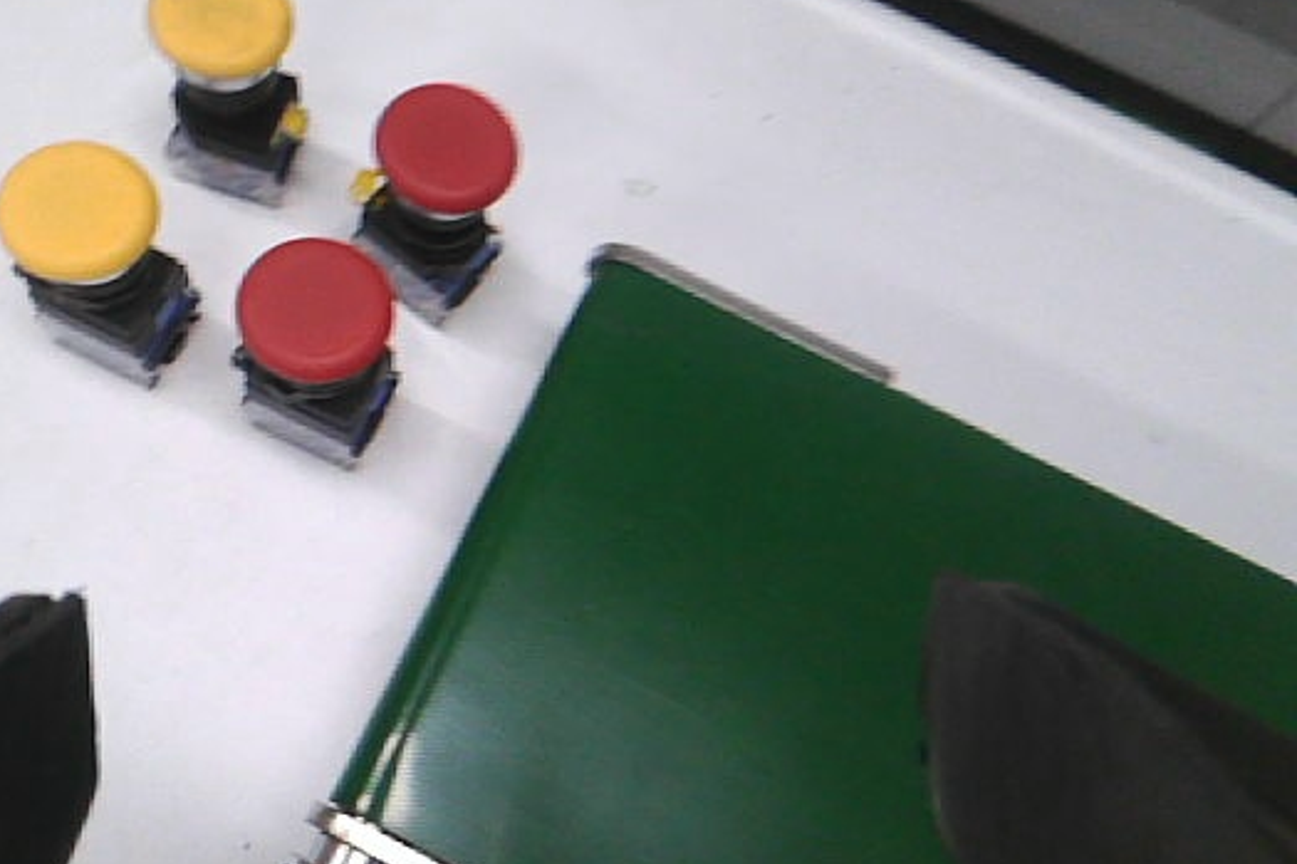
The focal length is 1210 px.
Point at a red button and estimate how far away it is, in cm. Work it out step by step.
Location: (315, 300)
Endpoints: (236, 310), (392, 310)
Span in the image = 392 - 236 = 156 px
Actual span ≈ 3.7 cm
Distance from the camera = focal length · actual span / span in the image = 1210 · 3.7 / 156 = 28.7 cm
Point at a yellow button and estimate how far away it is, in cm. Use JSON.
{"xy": [77, 206], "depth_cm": 29.6}
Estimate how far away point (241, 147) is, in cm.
35.7
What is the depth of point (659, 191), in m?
0.403
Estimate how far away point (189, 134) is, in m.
0.360
